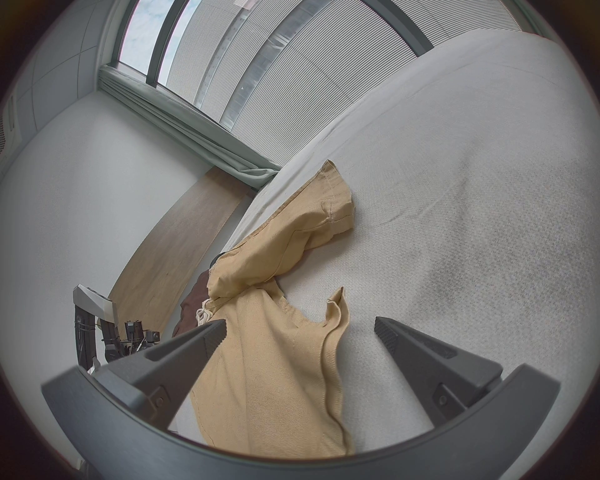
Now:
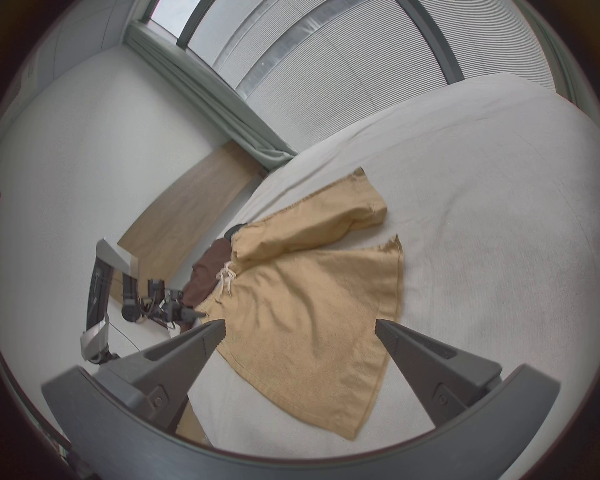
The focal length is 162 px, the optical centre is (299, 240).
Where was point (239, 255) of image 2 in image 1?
[210, 292]
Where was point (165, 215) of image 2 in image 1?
[156, 253]
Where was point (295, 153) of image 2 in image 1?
[280, 167]
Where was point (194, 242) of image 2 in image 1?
[189, 276]
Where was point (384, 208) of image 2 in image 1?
[349, 206]
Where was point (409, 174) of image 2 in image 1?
[388, 148]
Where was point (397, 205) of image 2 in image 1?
[374, 196]
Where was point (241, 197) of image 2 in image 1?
[232, 222]
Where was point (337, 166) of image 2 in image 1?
[310, 168]
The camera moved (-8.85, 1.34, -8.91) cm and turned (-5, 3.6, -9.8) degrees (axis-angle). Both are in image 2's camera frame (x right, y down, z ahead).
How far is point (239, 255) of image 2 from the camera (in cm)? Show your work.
Match in image 1: (210, 292)
Lens distortion: too large to triangulate
Depth by eye ~ 43.4 cm
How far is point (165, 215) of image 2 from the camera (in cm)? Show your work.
Match in image 1: (156, 253)
Lens distortion: too large to triangulate
Depth by eye ~ 82.6 cm
